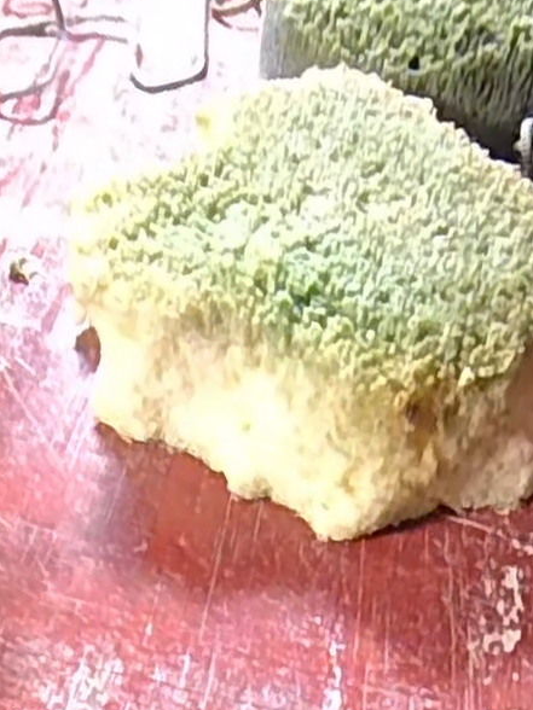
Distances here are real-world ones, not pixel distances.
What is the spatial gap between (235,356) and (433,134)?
0.08 meters

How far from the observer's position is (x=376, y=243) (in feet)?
0.63

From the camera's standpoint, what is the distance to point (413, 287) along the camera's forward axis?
0.18 meters

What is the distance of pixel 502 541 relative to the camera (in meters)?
0.19

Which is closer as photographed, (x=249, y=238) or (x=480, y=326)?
(x=480, y=326)

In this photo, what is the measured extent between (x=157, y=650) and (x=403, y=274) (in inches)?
3.65

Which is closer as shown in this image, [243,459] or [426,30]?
[243,459]

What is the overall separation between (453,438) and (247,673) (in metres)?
0.06

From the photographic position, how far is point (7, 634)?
17.8cm

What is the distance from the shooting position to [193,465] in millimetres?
204

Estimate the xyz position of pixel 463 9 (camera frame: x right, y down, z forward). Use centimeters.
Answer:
(5.4, -9.1, 24.9)

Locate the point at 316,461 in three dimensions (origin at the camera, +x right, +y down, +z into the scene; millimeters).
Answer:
(11, 23, 182)

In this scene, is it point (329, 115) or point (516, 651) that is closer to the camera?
point (516, 651)

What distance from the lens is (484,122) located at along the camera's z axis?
0.824ft

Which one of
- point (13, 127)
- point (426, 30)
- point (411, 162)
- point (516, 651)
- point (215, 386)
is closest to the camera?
point (516, 651)

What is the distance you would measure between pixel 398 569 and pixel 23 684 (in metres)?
0.08

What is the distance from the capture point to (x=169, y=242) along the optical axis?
196 mm

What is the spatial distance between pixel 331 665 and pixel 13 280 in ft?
0.46

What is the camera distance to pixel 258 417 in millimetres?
187

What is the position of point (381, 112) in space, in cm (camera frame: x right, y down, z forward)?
(2.9, -5.7, 22.3)

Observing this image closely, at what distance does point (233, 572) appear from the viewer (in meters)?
0.18

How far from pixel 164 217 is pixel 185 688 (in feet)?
0.34

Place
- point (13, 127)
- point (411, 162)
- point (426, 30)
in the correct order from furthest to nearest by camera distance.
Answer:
point (13, 127) > point (426, 30) > point (411, 162)
